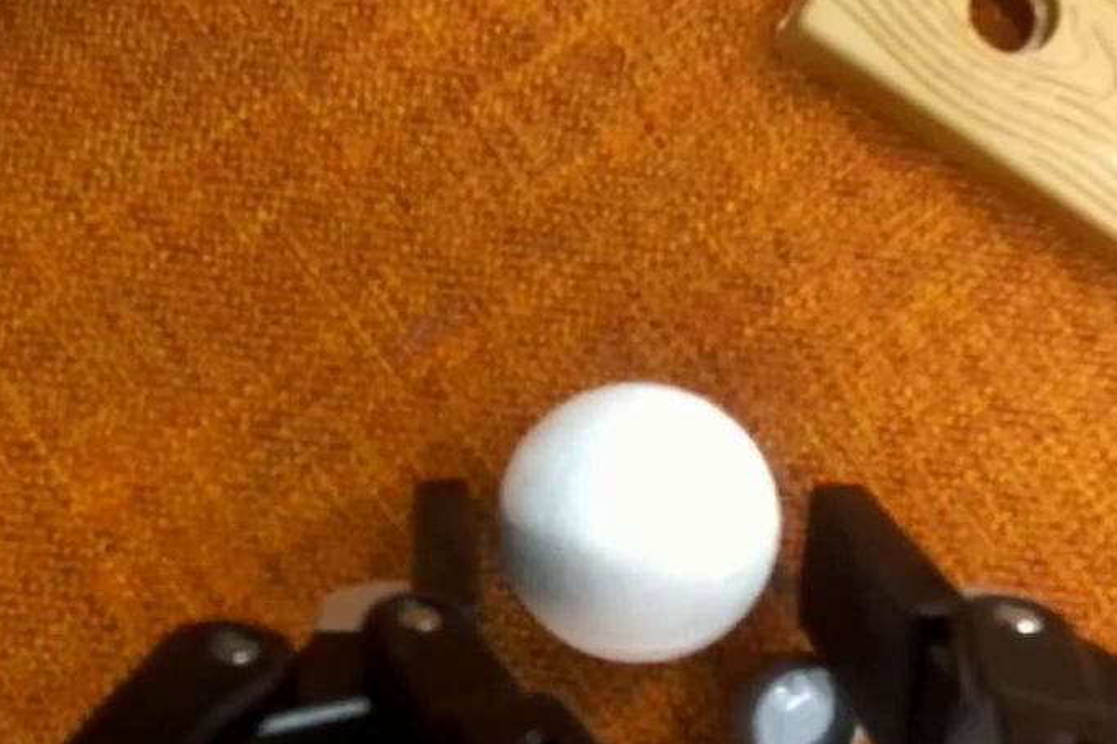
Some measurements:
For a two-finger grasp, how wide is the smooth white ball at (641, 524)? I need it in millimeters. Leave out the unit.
37
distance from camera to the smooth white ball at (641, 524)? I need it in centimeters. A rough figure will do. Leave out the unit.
15
